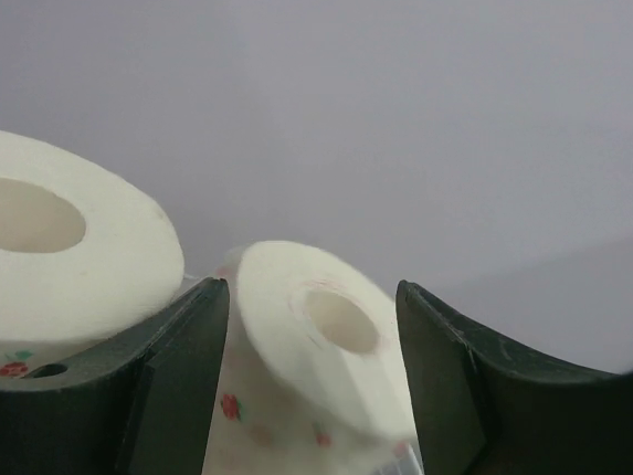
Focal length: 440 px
range to point (472, 4) (millimetres) ... 323
Euclidean point (154, 424)–point (472, 4) (millimetres) ... 352
point (132, 145) depth (from camera) (millimetres) ... 322
point (132, 145) / point (345, 370) distance (millimetres) ... 247
point (231, 347) camera depth (millimetres) ... 156
